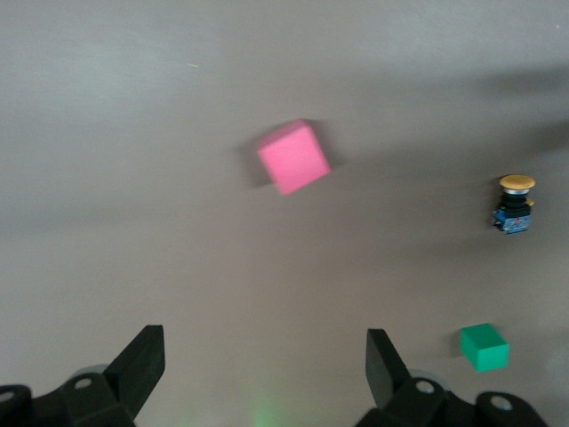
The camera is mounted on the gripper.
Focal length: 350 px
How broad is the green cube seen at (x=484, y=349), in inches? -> roughly 2.8 inches
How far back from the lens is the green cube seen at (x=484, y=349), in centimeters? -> roughly 53.6 centimeters
